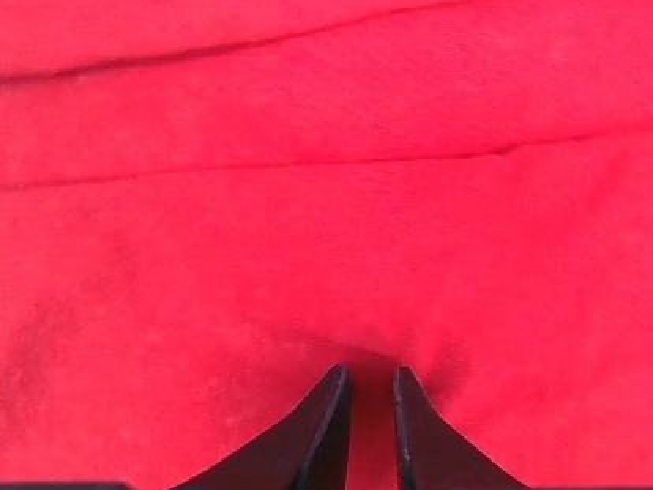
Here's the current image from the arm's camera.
How far is the red cloth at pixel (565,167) displaced sideways from the gripper fingers? In meters, please.
Answer: right 0.05
Along the direction of approach, how far does the red cloth lie ahead of the tips? In meters, please. Digits only.
Answer: 0.04
